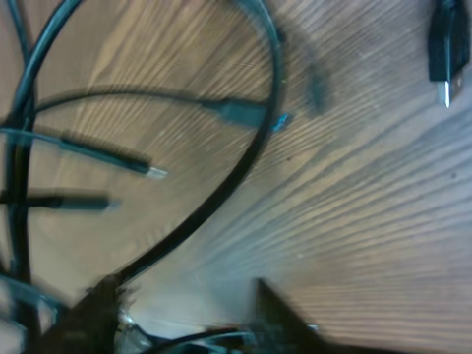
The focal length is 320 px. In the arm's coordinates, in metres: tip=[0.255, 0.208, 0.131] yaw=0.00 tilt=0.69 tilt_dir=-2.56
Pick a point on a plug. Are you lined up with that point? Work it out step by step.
Plug: pixel (449, 29)
Where the gripper would land if lowered vertically: (334, 91)
Gap right in the image ≈ 0.035 m
Gap up in the image ≈ 0.043 m
Image right, in the arm's axes = (cos(yaw), sin(yaw)) = (cos(0.00), sin(0.00)) = (1.000, 0.000)
Image up, in the arm's axes = (-sin(yaw), cos(yaw)) = (0.000, 1.000)
Move = gap right · image right + gap up · image up = 0.035 · (1.000, 0.000) + 0.043 · (0.000, 1.000) = (0.035, 0.043) m
Target = tip + move = (0.255, 0.208) + (0.035, 0.043) = (0.290, 0.251) m
Distance to move = √(0.035² + 0.043²) = 0.055 m
Lined up (within 0.02 m)? 0.055 ≥ 0.02, so no
